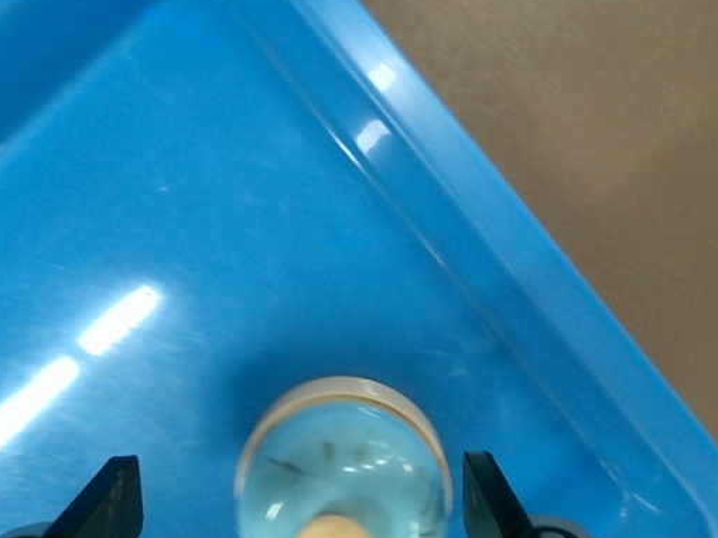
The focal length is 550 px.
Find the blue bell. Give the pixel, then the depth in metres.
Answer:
(341, 477), 0.138 metres

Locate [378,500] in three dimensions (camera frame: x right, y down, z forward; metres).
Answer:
(0.005, 0.058, 0.138)

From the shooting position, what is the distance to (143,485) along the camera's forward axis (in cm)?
17.9

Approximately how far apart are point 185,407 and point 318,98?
0.107m

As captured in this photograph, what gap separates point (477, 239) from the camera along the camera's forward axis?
142 millimetres

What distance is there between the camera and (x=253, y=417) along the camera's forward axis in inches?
6.91

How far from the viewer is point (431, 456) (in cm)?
15.1

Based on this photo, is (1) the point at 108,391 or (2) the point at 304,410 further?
(1) the point at 108,391

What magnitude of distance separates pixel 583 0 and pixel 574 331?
99 millimetres

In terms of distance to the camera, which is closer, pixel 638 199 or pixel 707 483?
pixel 707 483

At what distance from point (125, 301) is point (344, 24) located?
0.354 ft

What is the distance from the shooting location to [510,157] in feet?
0.550

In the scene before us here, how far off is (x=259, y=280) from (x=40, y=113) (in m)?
0.087

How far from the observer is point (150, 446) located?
177 millimetres

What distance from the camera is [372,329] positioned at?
0.564 ft

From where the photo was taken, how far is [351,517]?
13.6 centimetres

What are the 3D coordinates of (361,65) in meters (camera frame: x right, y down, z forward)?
(0.000, -0.050, 0.134)
